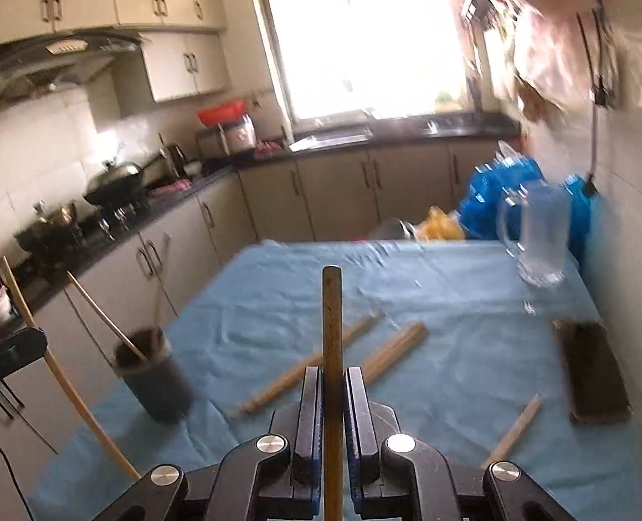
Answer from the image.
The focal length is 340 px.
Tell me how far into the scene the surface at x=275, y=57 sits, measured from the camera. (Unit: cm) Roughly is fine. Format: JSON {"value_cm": 192}
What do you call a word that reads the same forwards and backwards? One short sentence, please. A word like that is called a palindrome.
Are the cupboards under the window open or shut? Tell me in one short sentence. The cupboards under the window are shut.
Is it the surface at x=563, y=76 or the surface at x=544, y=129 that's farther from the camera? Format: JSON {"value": "surface at x=544, y=129"}
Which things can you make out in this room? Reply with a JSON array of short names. ["wooden sticks", "dark cup", "clear mug", "dark flat rectangular object", "blue table cover", "stove", "pans", "range hood", "cabinets", "window", "blue plastic bag", "red bowl"]
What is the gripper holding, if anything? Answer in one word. Stick
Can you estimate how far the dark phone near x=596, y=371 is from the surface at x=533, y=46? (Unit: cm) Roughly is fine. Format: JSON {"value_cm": 62}
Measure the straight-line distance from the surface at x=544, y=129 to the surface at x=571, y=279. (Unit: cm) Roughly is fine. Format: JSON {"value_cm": 69}
